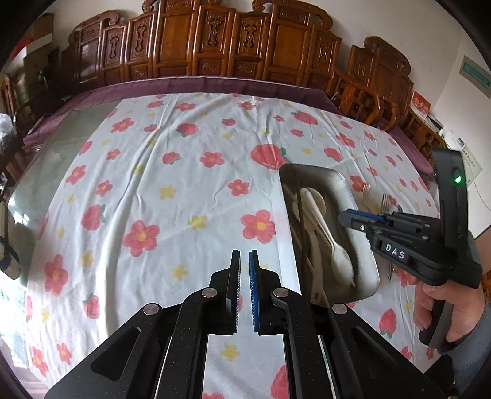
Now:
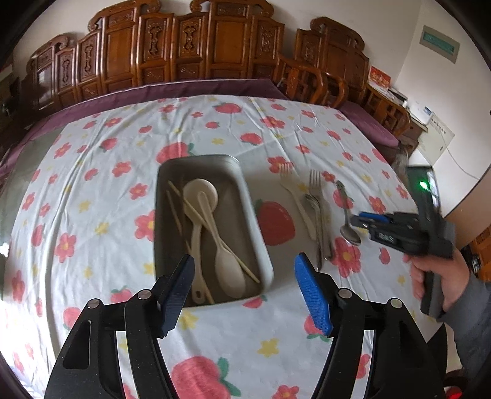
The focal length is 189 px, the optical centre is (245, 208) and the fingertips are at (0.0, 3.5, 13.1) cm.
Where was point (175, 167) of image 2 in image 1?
[289, 172]
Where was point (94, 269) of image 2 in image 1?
[189, 269]
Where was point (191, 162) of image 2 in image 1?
[301, 170]
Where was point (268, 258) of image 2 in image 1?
[374, 265]
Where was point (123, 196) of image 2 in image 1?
[221, 190]
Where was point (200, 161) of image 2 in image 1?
[309, 170]
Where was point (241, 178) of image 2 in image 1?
[346, 193]
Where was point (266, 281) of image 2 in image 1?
[367, 285]
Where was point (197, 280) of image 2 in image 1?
[316, 283]
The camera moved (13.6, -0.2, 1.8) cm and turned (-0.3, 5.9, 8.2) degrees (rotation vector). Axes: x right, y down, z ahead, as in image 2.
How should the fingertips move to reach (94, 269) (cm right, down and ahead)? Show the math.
Match in image 1: (189, 269)
Lens distortion: too large to triangulate
Depth: about 19.6 cm
Right of the camera: about -21.7 cm
Down from the camera: about 8.8 cm
From the fingertips = (right, down, depth) - fingertips = (-21.7, 8.8, 19.6) - (0.0, 3.5, 13.1) = (-21.7, 5.3, 6.5) cm
Between the fingers? no
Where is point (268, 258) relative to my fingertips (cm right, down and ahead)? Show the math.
Match in image 1: (374, 265)
Lens distortion: too large to triangulate
Depth: about 19.6 cm
Right of the camera: about 2.5 cm
Down from the camera: about 5.3 cm
From the fingertips = (right, down, depth) - fingertips = (2.5, 5.3, 19.6) - (0.0, 3.5, 13.1) = (2.5, 1.8, 6.5) cm
Between the fingers? no
